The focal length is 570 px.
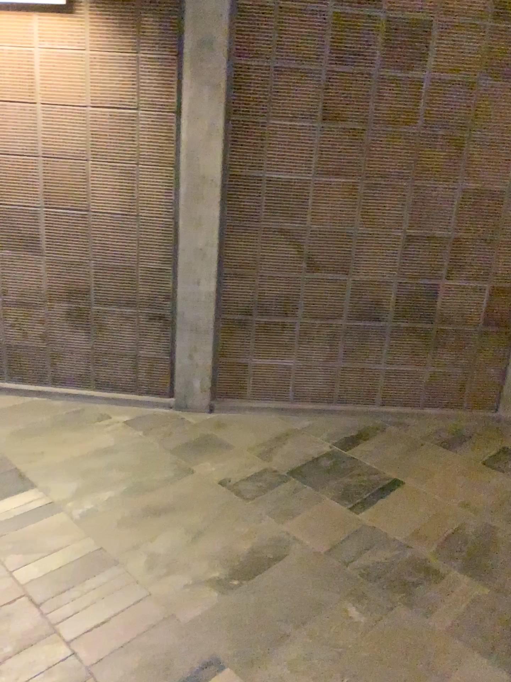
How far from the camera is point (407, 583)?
200 cm

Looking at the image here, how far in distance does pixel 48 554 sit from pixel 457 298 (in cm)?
237

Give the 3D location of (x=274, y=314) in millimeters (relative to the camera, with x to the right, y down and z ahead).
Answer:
(108, -105, 3094)

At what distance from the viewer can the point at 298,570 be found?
2027 mm

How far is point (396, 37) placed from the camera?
8.87 ft

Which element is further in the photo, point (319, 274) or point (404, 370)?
point (404, 370)

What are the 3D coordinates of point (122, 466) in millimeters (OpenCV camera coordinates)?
(-608, 611, 2609)

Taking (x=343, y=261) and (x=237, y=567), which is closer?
(x=237, y=567)

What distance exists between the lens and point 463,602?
1.94 metres

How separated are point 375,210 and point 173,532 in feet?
6.10

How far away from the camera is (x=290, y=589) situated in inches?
76.1

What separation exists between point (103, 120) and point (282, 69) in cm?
91

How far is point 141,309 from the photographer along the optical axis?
10.1 feet

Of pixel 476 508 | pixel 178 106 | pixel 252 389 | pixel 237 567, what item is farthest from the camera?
pixel 252 389

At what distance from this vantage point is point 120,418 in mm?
3070

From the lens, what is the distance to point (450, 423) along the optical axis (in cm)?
327

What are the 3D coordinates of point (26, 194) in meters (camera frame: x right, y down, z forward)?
(-1.19, -0.72, 2.95)

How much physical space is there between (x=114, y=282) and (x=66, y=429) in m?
0.81

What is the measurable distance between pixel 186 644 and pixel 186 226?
1.92 metres

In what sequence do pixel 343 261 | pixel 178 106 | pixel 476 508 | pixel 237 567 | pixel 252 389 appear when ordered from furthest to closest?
1. pixel 252 389
2. pixel 343 261
3. pixel 178 106
4. pixel 476 508
5. pixel 237 567

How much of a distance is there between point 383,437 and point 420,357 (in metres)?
0.51

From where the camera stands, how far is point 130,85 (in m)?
2.76
